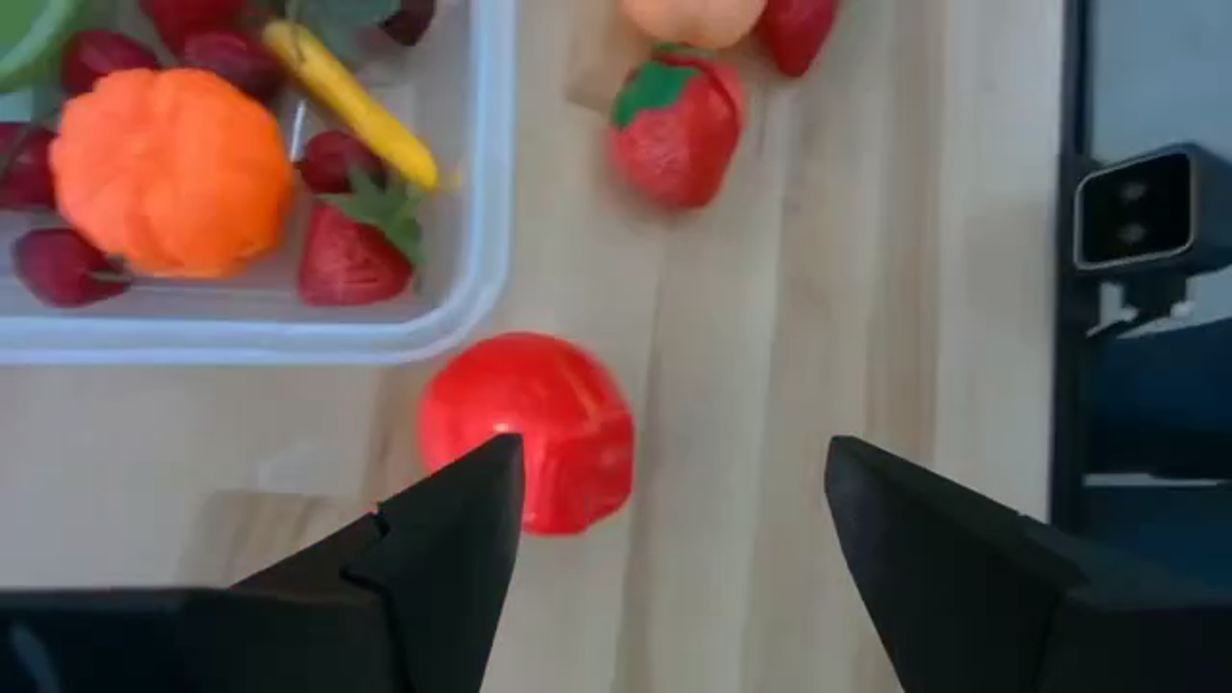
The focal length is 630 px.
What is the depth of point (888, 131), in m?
0.261
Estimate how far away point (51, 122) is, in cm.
15.6
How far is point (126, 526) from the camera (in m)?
0.171
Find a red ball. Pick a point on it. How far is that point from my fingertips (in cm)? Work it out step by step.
Where the fingertips would meet: pixel (679, 464), depth ≈ 11.0 cm
Red ball: pixel (524, 385), depth ≈ 15.5 cm
Forward = object depth - fingertip depth = 15.5 - 11.0 = 4.5 cm
Right of the fingertips ≈ -3.4 cm
Down from the fingertips ≈ -1.1 cm
Distance = √(forward² + right² + down²) = √(4.5² + (-3.4)² + (-1.1)²) = 5.7 cm
